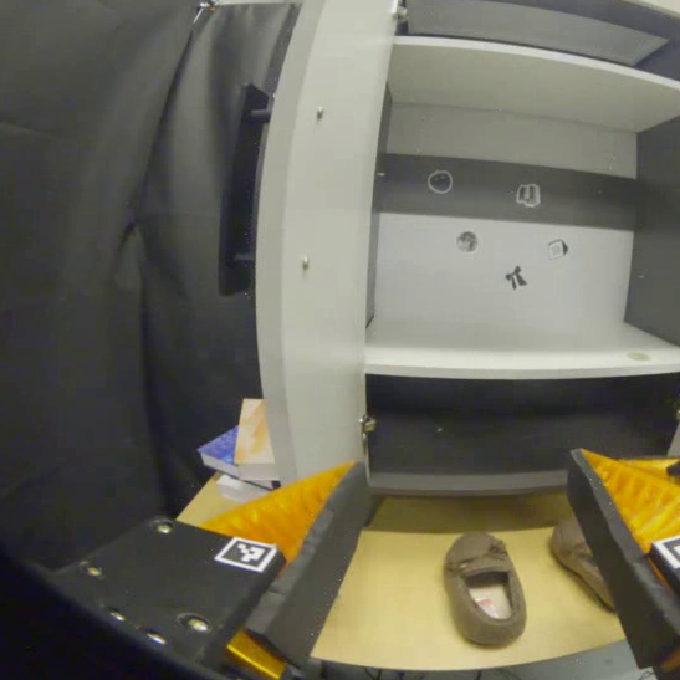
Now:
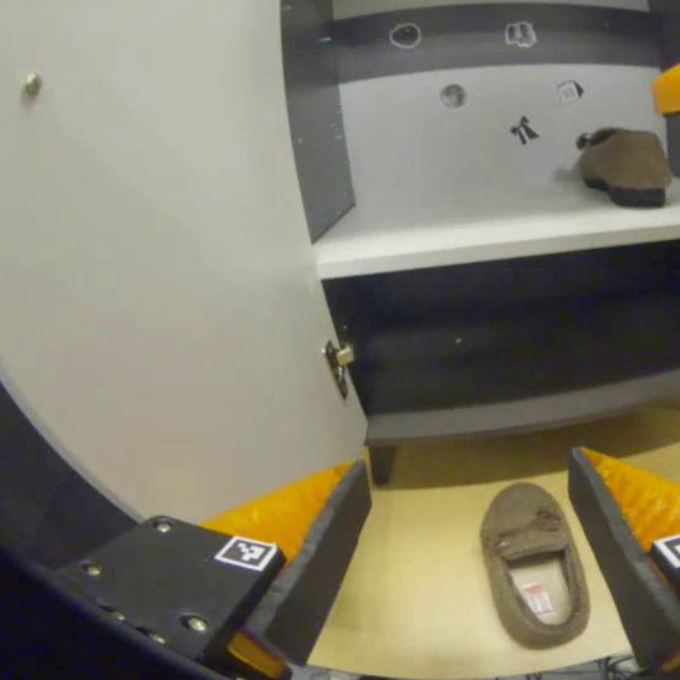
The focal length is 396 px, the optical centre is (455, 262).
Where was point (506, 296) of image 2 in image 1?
[479, 400]
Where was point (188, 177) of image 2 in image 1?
[334, 315]
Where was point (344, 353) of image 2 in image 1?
[370, 424]
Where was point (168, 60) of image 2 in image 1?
[336, 243]
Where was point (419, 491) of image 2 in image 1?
[396, 534]
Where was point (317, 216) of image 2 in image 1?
[359, 325]
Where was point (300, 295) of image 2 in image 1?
[353, 381]
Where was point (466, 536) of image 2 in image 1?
[431, 565]
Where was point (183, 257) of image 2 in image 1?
[329, 361]
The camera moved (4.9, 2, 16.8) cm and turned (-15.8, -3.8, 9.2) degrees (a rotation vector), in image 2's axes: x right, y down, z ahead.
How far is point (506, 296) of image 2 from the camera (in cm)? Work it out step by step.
In image 1: (479, 400)
Lens distortion: too large to triangulate
Depth by eye ≈ 62.5 cm
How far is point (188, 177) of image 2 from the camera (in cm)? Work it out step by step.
In image 1: (334, 315)
Lens distortion: too large to triangulate
Depth by eye ≈ 15.1 cm
